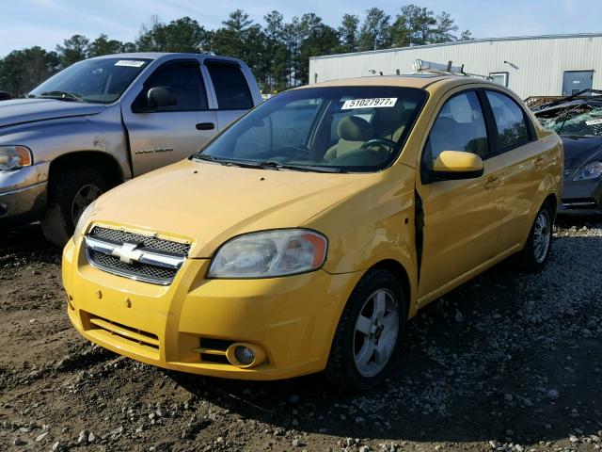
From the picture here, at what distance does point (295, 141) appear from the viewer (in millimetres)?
3848

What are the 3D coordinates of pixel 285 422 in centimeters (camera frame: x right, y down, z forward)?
(-8, 97, 286)

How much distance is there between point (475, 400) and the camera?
3090mm

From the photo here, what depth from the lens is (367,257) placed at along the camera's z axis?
2869 mm

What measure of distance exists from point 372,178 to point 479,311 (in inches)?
68.5

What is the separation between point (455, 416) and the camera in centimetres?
294

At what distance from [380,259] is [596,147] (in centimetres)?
553

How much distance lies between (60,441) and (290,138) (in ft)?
7.35

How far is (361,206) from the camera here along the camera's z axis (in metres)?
2.94

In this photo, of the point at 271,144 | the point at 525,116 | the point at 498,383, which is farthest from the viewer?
the point at 525,116

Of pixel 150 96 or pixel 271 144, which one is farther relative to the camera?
pixel 150 96

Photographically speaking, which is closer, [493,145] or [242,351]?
[242,351]

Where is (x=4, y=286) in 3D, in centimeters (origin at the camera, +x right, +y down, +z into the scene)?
(-238, 49, 466)

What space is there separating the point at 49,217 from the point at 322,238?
353 cm

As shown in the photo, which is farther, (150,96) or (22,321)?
(150,96)

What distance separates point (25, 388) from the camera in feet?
10.3

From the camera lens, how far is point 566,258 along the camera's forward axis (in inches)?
224

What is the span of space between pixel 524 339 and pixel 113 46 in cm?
8406

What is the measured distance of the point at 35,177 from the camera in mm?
4977

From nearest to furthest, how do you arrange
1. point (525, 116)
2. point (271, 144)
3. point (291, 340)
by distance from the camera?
point (291, 340) → point (271, 144) → point (525, 116)

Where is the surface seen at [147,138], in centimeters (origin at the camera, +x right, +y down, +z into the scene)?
(-158, -89, 596)

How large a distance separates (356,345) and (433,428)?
0.55 m

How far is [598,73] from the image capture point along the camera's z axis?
3203 centimetres
